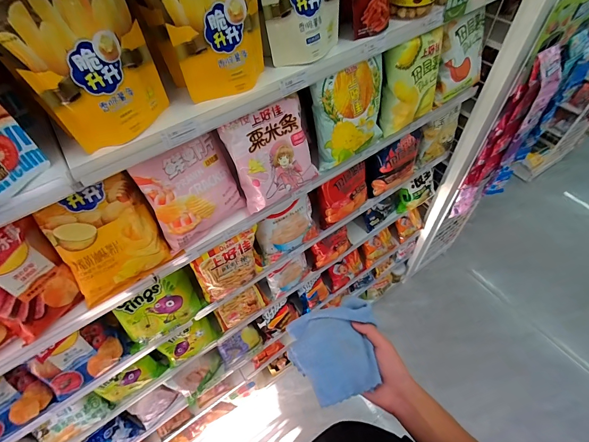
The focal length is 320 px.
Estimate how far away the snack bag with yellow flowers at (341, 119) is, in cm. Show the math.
Opposite edges: (380, 54), (320, 170)
True size ≈ 25.5 cm
Apparent size = √((380 - 320)² + (170 - 54)²) = 131 px
Distance from the camera = focal length · true size / apparent size = 320 · 25.5 / 131 = 62.3 cm
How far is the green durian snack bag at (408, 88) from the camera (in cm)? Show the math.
Opposite edges: (443, 26), (384, 136)
True size ≈ 26.8 cm
Apparent size = √((443 - 384)² + (136 - 26)²) = 125 px
Distance from the camera = focal length · true size / apparent size = 320 · 26.8 / 125 = 68.6 cm
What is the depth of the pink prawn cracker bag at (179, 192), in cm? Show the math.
Opposite edges: (150, 158), (196, 240)
True size ≈ 16.6 cm
Apparent size = √((196 - 150)² + (240 - 158)²) = 94 px
Distance from the camera = focal length · true size / apparent size = 320 · 16.6 / 94 = 56.5 cm
